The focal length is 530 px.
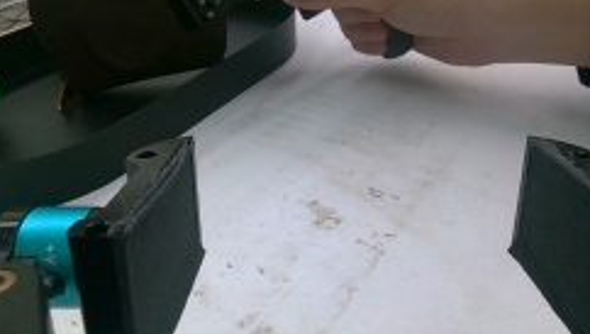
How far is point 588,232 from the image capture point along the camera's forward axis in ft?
0.279

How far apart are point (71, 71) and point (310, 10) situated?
153 mm

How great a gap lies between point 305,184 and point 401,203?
4.9cm

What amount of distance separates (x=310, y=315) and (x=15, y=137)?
0.707 feet

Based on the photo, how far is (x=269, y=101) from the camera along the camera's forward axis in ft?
1.126

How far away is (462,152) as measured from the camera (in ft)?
0.953

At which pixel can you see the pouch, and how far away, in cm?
(113, 10), 30.9 cm

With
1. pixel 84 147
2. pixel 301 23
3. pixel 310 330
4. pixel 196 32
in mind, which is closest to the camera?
pixel 310 330

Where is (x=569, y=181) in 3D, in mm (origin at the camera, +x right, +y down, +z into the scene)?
(48, 3, 91)

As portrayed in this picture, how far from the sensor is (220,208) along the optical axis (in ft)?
0.852

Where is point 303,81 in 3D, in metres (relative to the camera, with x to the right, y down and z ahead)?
(0.006, -0.058, 0.363)

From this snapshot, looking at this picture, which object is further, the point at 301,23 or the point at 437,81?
the point at 301,23

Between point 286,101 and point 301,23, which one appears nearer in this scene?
point 286,101

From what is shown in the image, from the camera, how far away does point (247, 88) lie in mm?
356

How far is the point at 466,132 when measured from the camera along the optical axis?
30.7 centimetres

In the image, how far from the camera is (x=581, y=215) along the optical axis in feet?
0.286

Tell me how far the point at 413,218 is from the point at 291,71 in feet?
0.543

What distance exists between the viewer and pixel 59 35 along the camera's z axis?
0.314 metres
